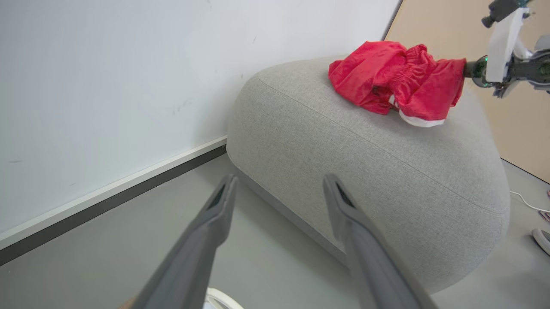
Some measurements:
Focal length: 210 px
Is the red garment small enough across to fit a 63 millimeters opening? no
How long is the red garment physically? 200 millimeters
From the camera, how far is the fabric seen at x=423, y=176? 302 millimeters
